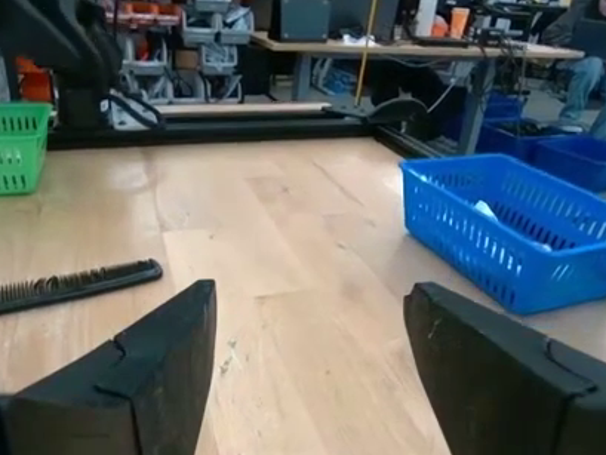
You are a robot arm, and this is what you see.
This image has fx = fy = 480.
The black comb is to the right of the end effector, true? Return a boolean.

false

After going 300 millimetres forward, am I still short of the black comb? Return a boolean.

false

